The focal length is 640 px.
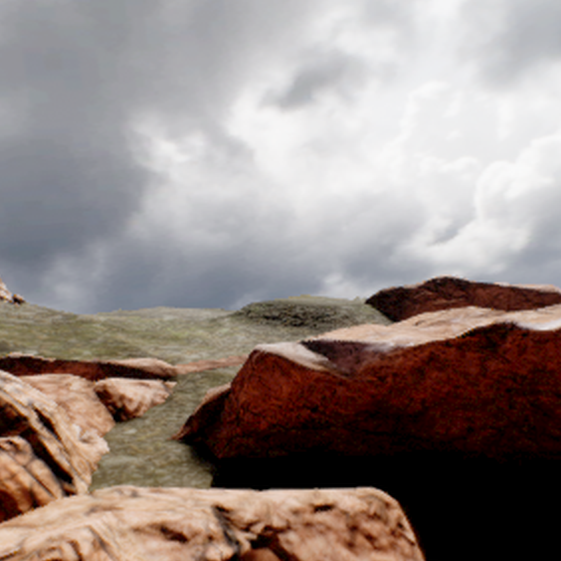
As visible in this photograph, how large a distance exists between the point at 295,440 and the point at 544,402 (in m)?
11.3

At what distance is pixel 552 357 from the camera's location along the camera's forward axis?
84.6ft

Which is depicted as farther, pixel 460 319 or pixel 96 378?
pixel 96 378

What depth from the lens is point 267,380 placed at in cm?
2951

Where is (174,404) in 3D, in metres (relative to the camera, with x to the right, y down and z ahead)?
(-6.88, 8.28, 40.51)

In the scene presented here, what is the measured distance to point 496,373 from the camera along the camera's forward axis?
1064 inches

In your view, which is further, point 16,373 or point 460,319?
point 16,373

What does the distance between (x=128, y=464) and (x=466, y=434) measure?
16.1 metres

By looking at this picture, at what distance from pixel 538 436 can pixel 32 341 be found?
47.4 metres

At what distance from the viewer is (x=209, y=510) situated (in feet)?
58.4

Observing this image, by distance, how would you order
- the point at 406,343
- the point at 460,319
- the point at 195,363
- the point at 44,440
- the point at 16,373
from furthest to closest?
1. the point at 195,363
2. the point at 16,373
3. the point at 460,319
4. the point at 406,343
5. the point at 44,440

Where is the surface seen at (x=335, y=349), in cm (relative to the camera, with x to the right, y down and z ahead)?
(257, 343, 2984)

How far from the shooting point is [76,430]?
33676mm

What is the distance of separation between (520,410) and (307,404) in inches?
371

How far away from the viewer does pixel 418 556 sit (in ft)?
66.1

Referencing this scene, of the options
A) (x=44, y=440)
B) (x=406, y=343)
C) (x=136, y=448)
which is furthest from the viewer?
(x=136, y=448)

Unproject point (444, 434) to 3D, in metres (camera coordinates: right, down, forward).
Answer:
(7.45, 7.18, 28.48)

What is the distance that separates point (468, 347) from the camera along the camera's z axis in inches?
1064

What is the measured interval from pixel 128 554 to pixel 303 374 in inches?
587

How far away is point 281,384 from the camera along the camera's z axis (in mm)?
29312

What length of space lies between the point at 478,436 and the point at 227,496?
1385 cm

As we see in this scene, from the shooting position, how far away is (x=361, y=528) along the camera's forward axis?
1998 centimetres
